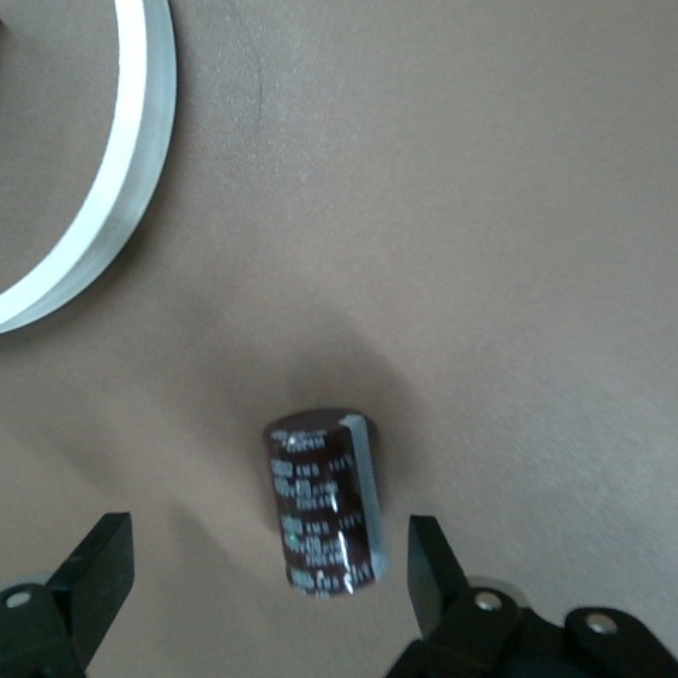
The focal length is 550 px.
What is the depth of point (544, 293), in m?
0.160
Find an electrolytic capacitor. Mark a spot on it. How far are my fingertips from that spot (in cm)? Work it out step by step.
Where the fingertips would meet: pixel (269, 552), depth ≈ 16.4 cm
Electrolytic capacitor: pixel (324, 500), depth ≈ 15.0 cm
Ahead = object depth − fingertip depth = 15.0 − 16.4 = -1.4 cm
Right of the fingertips ≈ 1.6 cm
Down from the fingertips ≈ -1.9 cm
Straight-line distance = √(ahead² + right² + down²) = √((-1.4)² + 1.6² + (-1.9)²) = 2.9 cm
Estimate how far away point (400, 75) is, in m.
0.155
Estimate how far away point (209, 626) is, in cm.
18.5
